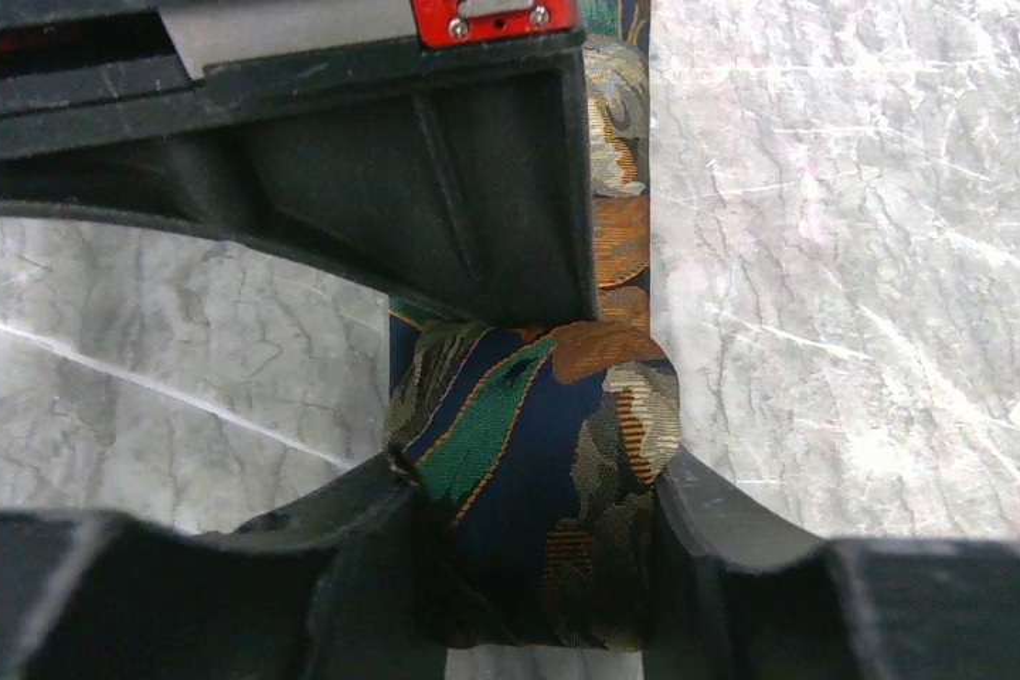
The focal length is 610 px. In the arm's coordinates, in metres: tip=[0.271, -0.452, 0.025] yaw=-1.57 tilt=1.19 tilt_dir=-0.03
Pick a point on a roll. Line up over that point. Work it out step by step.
Roll: at (540, 468)
Where the gripper would land: (554, 415)
Offset right in the image ~ -0.003 m
Offset up in the image ~ -0.017 m
Image right, in the arm's axes = (cos(yaw), sin(yaw)) = (cos(-1.57), sin(-1.57)) = (0.001, -1.000)
Image up, in the arm's axes = (-sin(yaw), cos(yaw)) = (1.000, 0.001)
Move = offset right * image right + offset up * image up = -0.003 * (0.001, -1.000) + (-0.017) * (1.000, 0.001) = (-0.017, 0.003) m
Target = tip + move = (0.271, -0.452) + (-0.017, 0.003) = (0.254, -0.449) m
Distance to move = sqrt((-0.017)**2 + 0.003**2) = 0.017 m
Lined up to begin with (within 0.02 m)? 0.017 < 0.02, so yes
